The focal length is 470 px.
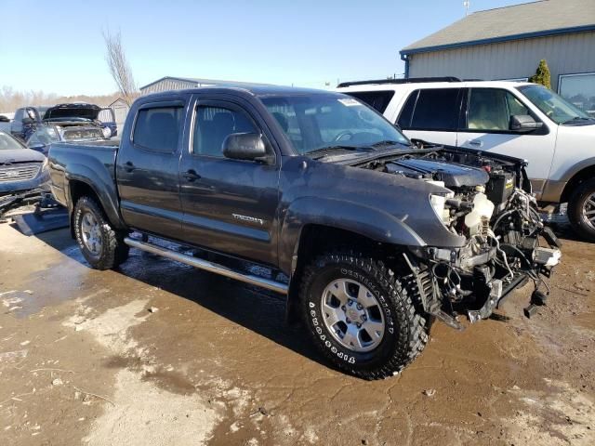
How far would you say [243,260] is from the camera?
3.90 m

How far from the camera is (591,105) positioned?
1322 cm

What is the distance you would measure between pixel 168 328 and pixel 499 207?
297 centimetres

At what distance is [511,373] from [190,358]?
235 cm

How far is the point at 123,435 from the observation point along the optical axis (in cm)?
277

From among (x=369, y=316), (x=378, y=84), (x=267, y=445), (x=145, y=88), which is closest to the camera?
(x=267, y=445)

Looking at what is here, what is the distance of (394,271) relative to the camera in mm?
2982

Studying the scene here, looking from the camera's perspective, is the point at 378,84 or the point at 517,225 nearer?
the point at 517,225

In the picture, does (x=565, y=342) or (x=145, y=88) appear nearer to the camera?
(x=565, y=342)

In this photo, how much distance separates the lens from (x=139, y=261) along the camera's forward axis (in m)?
5.97

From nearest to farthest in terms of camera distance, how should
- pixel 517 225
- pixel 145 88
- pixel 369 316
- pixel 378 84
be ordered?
pixel 369 316, pixel 517 225, pixel 378 84, pixel 145 88

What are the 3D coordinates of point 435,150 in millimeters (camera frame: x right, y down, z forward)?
(1237, -646, 4176)

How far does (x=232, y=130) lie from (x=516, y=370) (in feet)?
9.21

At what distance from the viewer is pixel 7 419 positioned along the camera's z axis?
294 cm

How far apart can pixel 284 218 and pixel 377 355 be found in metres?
1.14

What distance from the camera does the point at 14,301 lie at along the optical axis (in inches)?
191

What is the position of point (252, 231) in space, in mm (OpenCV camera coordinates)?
(-354, 69, 3658)

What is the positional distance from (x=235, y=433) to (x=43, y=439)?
114 cm

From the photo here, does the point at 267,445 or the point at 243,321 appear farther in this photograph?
the point at 243,321

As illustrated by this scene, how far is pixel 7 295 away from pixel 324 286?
375cm

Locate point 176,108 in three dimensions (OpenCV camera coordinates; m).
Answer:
(-1.14, -1.08, 4.36)

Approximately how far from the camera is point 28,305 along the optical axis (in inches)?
186

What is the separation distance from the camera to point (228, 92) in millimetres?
3908
